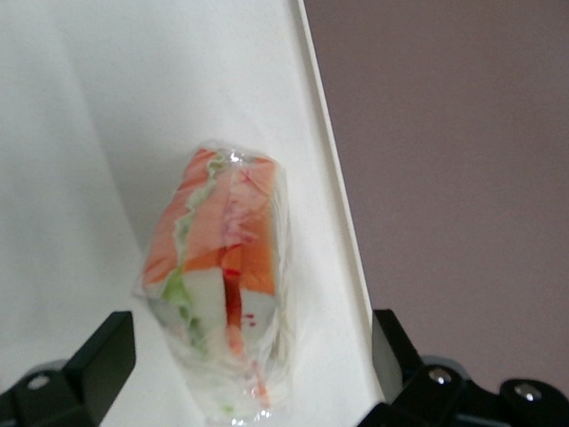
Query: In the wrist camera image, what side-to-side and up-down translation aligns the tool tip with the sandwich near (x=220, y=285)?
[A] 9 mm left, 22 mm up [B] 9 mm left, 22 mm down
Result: [A] 9 mm left, 22 mm up
